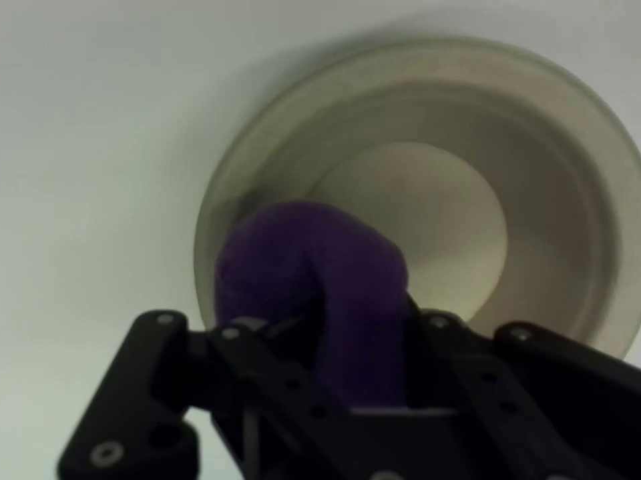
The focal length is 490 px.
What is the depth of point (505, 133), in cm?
17.1
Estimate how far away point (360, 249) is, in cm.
14.2
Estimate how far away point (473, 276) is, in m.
0.204
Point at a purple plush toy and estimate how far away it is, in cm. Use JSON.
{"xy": [302, 257], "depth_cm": 14.8}
